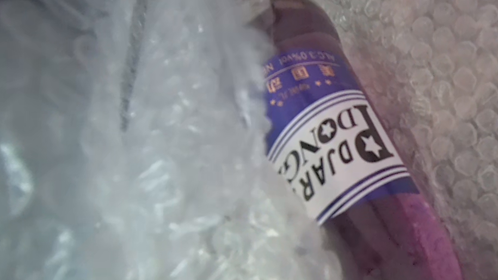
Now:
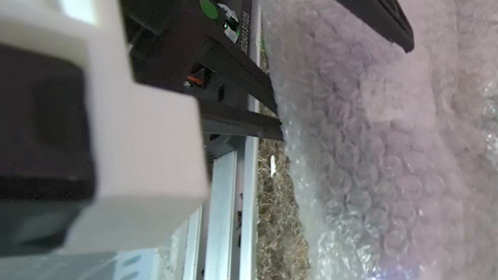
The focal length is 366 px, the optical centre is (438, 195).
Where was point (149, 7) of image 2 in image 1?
moved
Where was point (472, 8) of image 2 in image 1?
[446, 5]
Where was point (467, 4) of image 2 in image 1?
out of view
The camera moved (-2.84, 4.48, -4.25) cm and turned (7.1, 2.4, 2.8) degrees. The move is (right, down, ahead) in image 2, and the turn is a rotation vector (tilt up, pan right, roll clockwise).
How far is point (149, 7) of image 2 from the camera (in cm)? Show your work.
In image 1: it moved, so can't triangulate
Depth by eye ≈ 11.6 cm
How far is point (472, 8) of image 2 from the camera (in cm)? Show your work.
In image 1: (446, 5)
Lens distortion: small, but non-square pixels can throw off triangulation
Depth by eye ≈ 22.4 cm
